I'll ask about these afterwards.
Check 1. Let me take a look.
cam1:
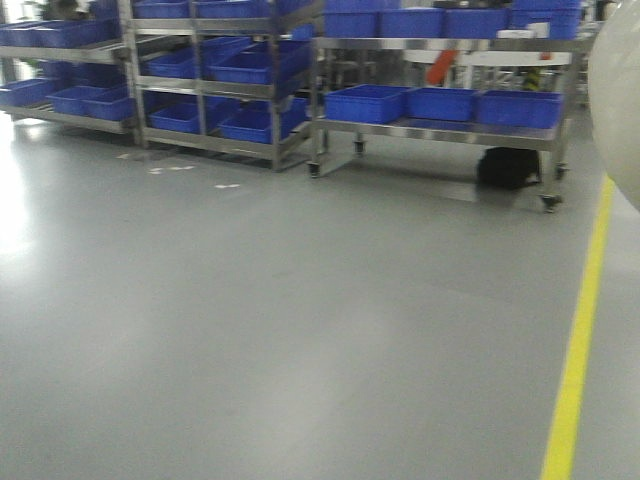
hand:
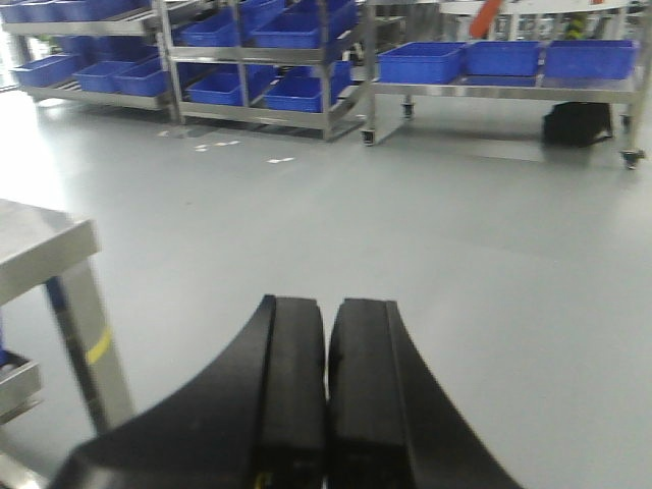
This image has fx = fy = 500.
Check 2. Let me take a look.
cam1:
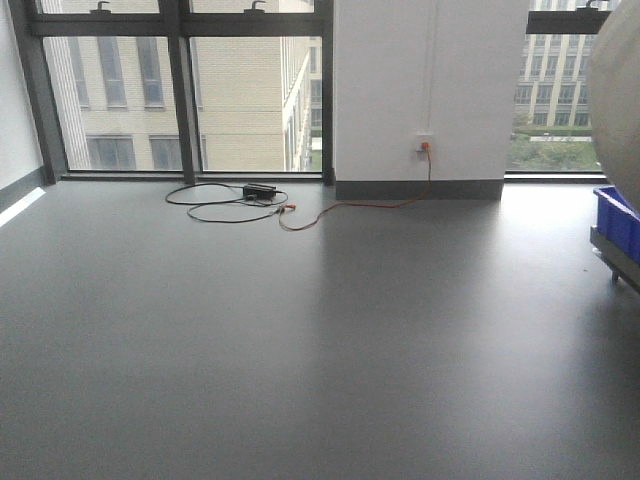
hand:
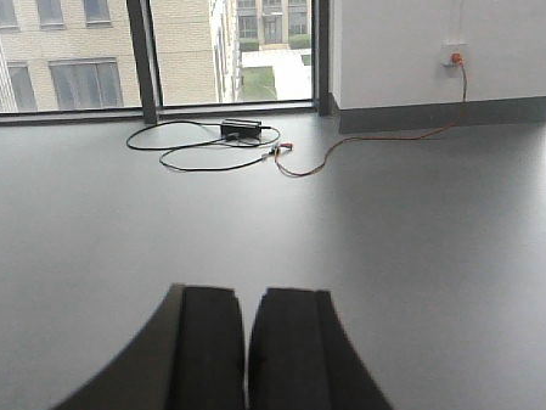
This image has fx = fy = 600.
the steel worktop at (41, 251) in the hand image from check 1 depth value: 1.6ft
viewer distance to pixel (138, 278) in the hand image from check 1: 6.1ft
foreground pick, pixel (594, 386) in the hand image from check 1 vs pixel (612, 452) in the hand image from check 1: Pixel (612, 452) in the hand image from check 1
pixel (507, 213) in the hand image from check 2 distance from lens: 6.6ft
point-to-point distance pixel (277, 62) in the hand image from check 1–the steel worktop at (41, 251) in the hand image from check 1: 9.3ft
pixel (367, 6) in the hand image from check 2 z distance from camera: 8.9ft
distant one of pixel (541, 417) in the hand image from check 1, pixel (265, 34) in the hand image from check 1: Pixel (265, 34) in the hand image from check 1
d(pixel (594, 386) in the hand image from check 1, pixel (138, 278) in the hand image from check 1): 4.9ft
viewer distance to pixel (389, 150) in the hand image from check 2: 8.3ft
